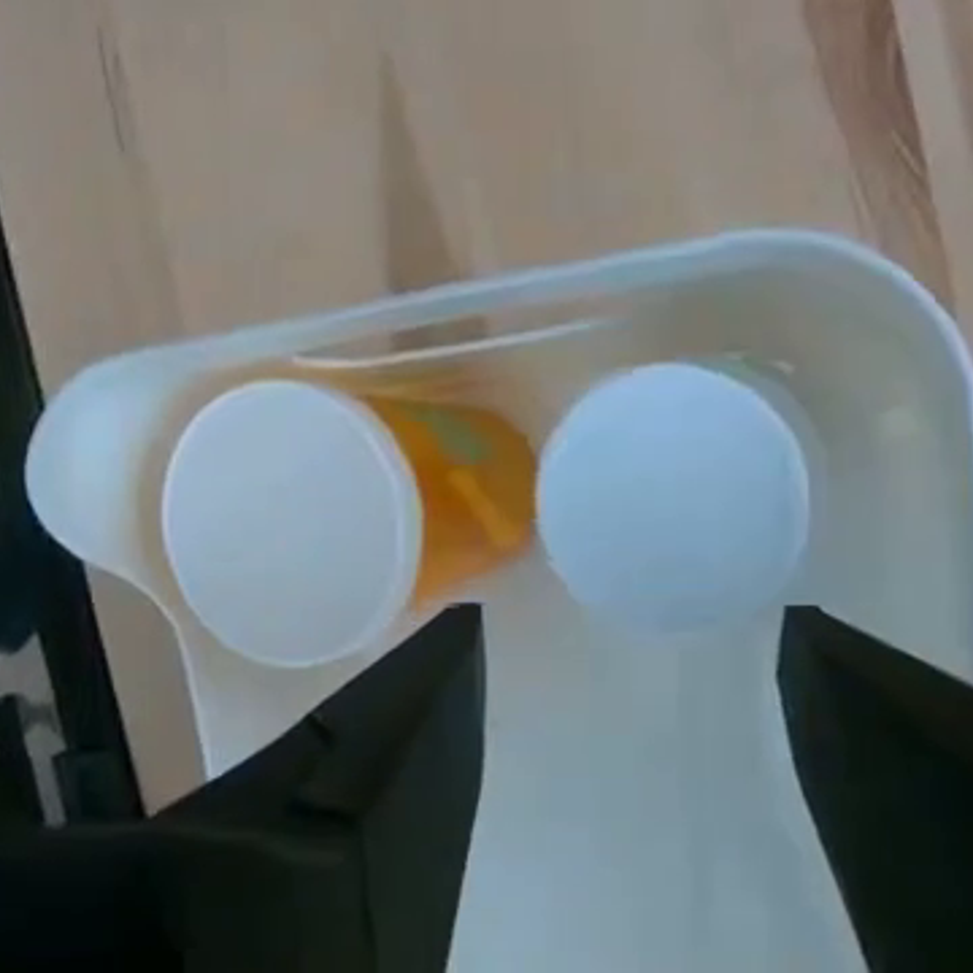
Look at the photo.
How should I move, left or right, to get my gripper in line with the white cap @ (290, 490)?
left
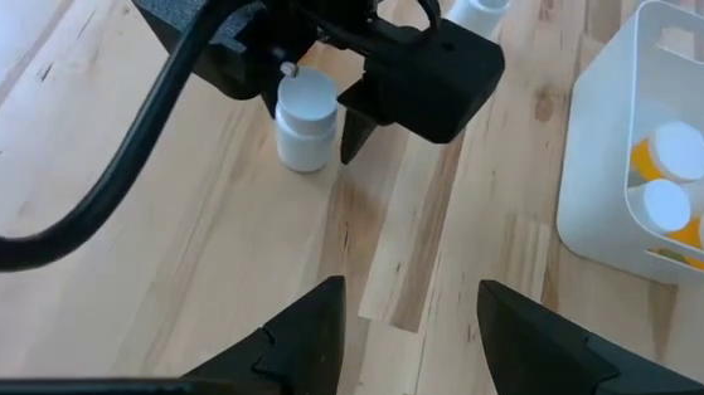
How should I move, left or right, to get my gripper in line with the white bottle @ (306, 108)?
left
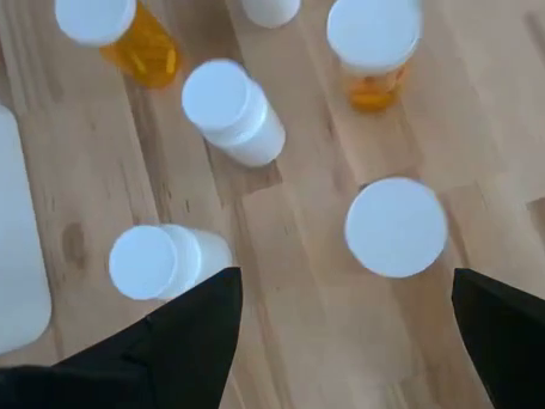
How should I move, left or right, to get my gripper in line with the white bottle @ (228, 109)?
left
